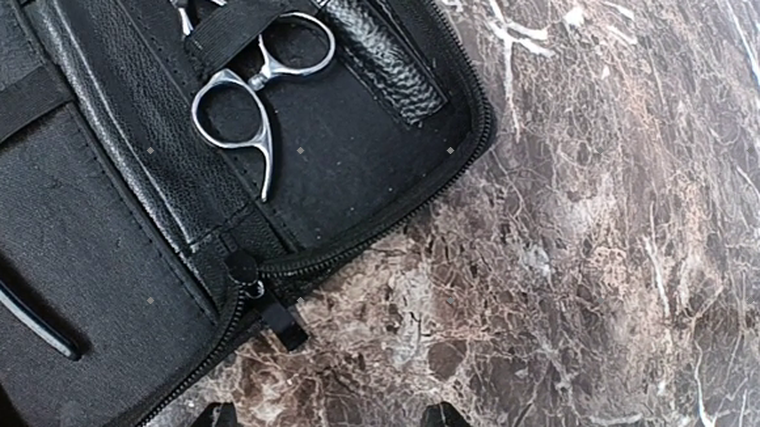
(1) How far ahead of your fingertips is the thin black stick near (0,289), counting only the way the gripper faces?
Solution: About 2.3 centimeters, forward only.
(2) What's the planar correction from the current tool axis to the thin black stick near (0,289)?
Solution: 9.9 centimeters to the left and 1.6 centimeters up.
